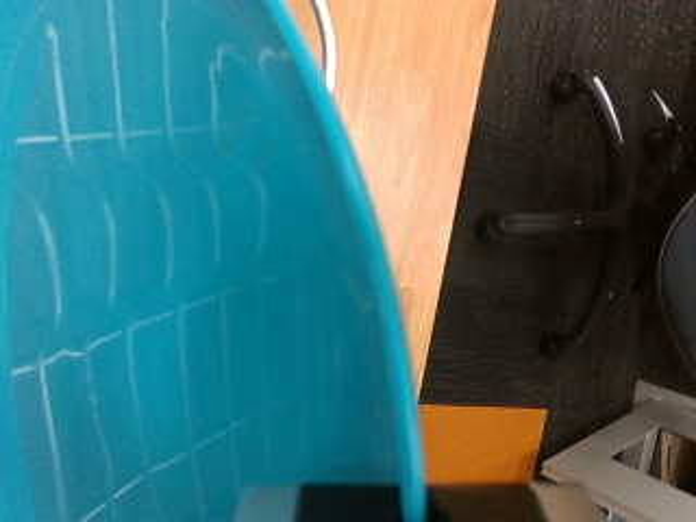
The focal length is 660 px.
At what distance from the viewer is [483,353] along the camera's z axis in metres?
1.488

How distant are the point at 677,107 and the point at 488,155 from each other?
657 mm

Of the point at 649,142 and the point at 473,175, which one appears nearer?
the point at 473,175

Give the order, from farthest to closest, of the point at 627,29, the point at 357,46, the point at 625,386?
1. the point at 625,386
2. the point at 627,29
3. the point at 357,46

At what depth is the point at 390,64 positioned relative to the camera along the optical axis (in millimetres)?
389

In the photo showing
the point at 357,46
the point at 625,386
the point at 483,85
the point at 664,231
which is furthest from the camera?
the point at 625,386

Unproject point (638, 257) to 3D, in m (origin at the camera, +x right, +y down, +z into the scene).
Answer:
(0.692, -0.005, 1.661)

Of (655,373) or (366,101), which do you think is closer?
(366,101)

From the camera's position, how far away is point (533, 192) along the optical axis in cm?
149.8

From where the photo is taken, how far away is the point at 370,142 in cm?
38.9

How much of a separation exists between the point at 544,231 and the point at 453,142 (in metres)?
1.015

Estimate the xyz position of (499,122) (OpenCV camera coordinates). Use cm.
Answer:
(29.8, -29.2, 142.0)

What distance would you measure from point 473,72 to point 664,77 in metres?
1.487

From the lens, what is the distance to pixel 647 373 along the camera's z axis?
1.828 meters

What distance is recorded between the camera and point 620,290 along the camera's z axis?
5.618 ft

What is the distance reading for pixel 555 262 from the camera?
61.52 inches

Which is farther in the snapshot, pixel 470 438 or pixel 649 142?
pixel 649 142

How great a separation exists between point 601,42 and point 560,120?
0.219 metres

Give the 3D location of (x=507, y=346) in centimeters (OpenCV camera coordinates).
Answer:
(33.9, 19.9, 152.2)

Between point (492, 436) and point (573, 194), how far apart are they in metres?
0.591

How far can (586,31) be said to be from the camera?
151.6 centimetres

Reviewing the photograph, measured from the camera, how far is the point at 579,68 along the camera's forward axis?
152.1 centimetres

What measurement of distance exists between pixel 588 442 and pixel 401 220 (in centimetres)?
141.8
